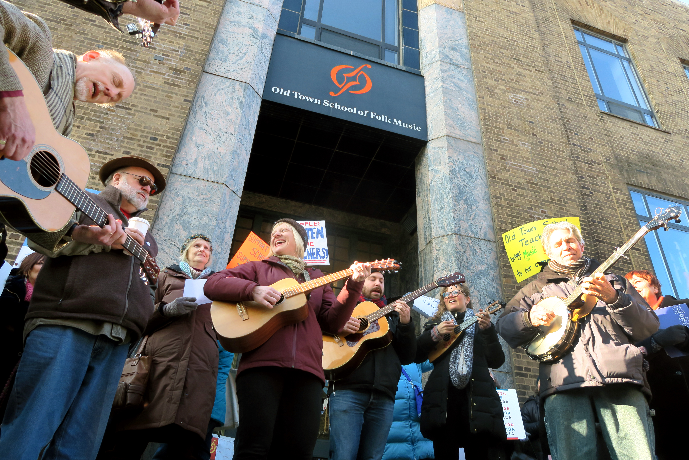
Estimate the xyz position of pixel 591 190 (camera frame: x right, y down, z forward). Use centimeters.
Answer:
(449, -72, 845)

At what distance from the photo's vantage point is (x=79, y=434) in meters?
2.42

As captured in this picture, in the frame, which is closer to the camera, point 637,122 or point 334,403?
point 334,403

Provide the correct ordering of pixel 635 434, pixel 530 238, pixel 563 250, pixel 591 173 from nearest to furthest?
pixel 635 434 < pixel 563 250 < pixel 530 238 < pixel 591 173

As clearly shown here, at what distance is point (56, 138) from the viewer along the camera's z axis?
2232 mm

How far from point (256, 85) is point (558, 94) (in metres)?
6.13

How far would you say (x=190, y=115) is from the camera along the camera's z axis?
6984mm

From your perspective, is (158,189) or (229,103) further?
(229,103)

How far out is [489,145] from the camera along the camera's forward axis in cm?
820

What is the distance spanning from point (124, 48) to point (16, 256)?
12.3ft

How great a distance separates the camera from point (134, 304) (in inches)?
108

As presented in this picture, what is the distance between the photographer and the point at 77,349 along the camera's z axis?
2463mm

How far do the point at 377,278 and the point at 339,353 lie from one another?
922mm

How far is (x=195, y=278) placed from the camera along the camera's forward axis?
381 centimetres

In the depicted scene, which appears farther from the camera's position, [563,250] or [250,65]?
[250,65]

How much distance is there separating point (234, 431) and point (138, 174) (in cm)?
401

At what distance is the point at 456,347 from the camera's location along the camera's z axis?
419cm

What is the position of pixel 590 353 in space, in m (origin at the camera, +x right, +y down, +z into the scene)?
(1.59, 0.79, 3.00)

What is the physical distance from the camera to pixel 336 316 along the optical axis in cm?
324

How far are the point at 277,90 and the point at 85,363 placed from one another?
20.4 ft

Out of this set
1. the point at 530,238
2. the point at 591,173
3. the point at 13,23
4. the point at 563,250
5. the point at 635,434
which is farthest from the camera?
the point at 591,173

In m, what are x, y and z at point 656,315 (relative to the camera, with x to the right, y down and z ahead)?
(2.42, 0.66, 3.61)

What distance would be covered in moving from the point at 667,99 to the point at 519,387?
8.42 meters
